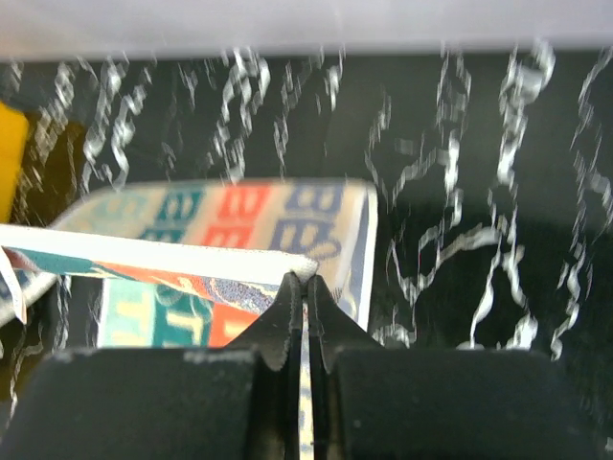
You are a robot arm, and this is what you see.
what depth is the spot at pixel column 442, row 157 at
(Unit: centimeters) 25.7 centimeters
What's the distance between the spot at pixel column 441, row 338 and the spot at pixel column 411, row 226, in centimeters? 7.8 centimeters
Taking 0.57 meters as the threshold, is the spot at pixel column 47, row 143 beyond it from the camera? No
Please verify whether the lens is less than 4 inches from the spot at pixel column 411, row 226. No
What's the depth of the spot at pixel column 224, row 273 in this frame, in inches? 6.6 inches
